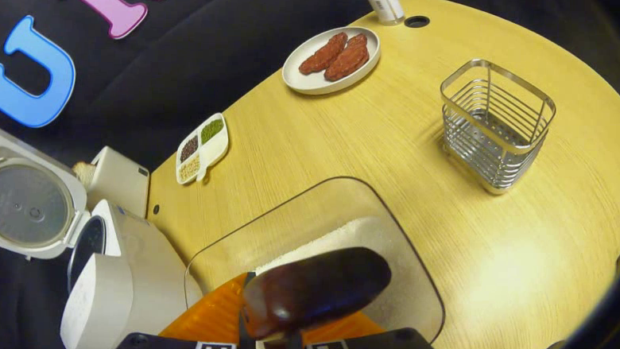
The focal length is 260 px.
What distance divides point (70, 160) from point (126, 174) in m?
0.26

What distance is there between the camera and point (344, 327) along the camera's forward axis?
83mm

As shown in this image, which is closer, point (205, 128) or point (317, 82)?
point (317, 82)

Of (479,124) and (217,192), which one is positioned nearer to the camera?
(479,124)

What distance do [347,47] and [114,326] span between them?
0.60 meters

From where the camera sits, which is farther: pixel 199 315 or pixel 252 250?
pixel 252 250

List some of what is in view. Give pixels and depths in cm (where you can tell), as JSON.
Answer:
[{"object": "white box", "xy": [119, 177], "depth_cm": 47.5}, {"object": "wire chopstick holder", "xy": [497, 122]}, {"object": "cooker", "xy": [115, 285], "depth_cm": 17.7}, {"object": "glass dish", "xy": [298, 213]}, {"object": "wooden table", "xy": [513, 253]}, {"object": "dark wooden spoon", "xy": [314, 286]}]

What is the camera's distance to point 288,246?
29.4 cm

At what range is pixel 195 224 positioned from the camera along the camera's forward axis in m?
0.41

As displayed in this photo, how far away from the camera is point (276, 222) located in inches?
12.89

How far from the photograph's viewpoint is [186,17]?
1.421 feet

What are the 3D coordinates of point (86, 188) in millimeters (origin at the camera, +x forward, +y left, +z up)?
(380, 462, -40)

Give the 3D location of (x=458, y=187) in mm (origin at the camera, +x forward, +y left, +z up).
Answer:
(236, -158, -17)

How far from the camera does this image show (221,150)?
463 millimetres

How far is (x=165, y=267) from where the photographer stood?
0.885ft

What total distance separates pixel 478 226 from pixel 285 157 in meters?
0.29

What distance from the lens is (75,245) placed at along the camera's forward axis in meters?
0.31

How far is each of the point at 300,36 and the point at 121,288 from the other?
0.71 metres
